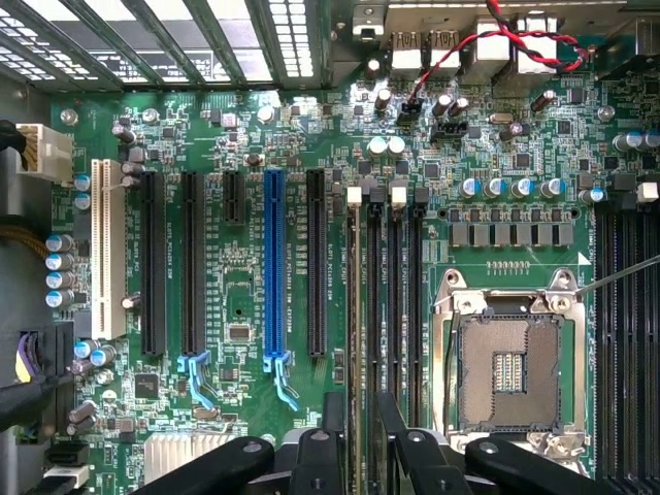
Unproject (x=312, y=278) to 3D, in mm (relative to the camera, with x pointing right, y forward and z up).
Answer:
(-8, 204, -13)

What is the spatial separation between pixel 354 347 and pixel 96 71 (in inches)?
7.04

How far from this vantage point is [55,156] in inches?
7.54

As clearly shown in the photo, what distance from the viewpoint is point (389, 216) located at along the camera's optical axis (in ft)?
0.67

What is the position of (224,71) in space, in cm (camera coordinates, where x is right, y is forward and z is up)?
(-5.0, 19.2, 8.6)

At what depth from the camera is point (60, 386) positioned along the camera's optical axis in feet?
0.65

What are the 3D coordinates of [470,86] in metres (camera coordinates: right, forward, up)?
(0.072, 0.206, 0.085)

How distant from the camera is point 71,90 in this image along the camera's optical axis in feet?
0.67

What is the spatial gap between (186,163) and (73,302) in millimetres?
92

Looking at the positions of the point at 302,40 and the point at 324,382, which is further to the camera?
the point at 324,382

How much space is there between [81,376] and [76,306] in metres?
0.04

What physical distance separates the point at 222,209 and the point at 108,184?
54 millimetres

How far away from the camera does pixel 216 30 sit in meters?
0.15

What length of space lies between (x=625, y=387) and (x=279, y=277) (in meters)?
0.18

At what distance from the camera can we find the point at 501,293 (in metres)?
0.20

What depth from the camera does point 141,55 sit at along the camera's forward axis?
0.575ft

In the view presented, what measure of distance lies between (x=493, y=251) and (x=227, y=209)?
0.443 ft

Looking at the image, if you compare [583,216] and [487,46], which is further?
[583,216]

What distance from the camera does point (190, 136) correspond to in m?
0.21

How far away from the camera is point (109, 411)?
0.21 metres
